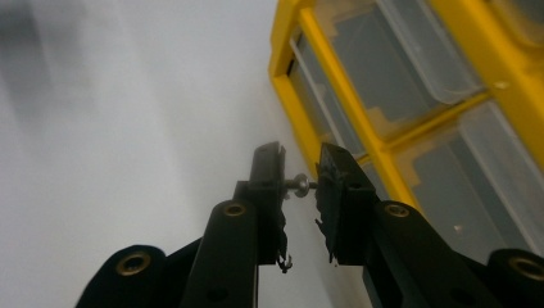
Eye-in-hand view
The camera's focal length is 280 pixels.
farther of pixel [508, 82] and pixel [205, 19] - Pixel [205, 19]
pixel [127, 82] distance from pixel [58, 161] - 10.4 cm
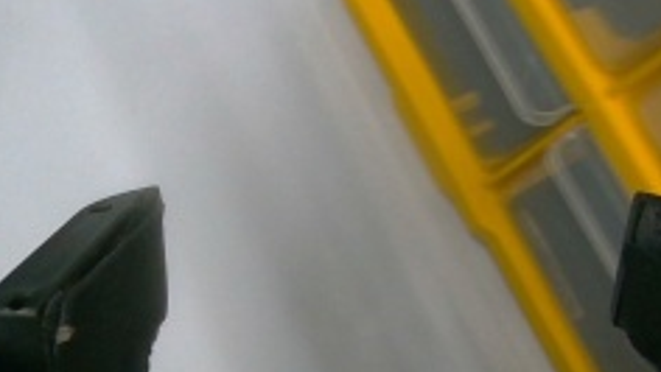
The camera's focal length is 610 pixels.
farther of pixel [217, 339] and pixel [119, 300] - Pixel [217, 339]
pixel [225, 65] distance from pixel [119, 300] - 23.8 cm
